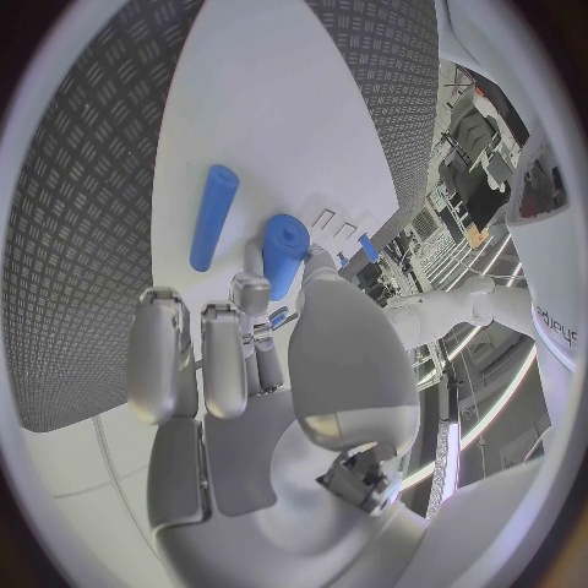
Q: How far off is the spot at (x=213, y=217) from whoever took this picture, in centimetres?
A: The spot at (x=213, y=217) sits about 6.9 cm away.
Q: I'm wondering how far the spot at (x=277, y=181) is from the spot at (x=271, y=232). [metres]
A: That's roughly 0.028 m.
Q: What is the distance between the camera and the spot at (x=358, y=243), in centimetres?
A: Approximately 29.8 cm.
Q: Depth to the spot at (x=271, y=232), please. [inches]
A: Looks like 4.3 in.
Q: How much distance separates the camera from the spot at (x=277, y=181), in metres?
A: Approximately 0.093 m.
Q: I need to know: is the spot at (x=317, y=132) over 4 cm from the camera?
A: Yes
